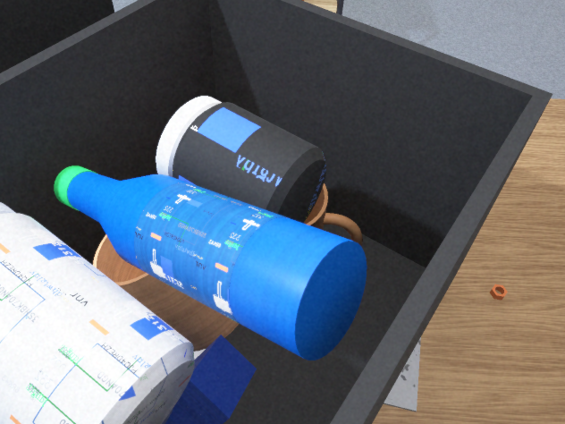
Query: how far away is the jar @ (241, 157) from the camera in this shot
Report lengths in inches.
Result: Looks like 12.5 in.
Query: What is the distance between the camera and the block @ (213, 386)? Report lengths in inches.
Result: Its depth is about 13.3 in.
Query: I'd like the distance from the camera to the bottle @ (229, 255). Report lengths in inches.
Result: About 9.6 in.
Query: Estimate how far from the lens the spot at (441, 106) is. Report lengths in inches.
Result: 15.0 in or so.
Query: Along the viewing direction, how far away is the spot at (399, 179)? Report lengths in inches.
Result: About 17.8 in.
Query: In terms of distance from the camera, does the spot at (224, 60) exceed the spot at (78, 278)?
Result: Yes
Query: Give the depth of the spot at (205, 340) relative to the camera. Report lengths in inches.
Result: Somewhere near 15.2 in.
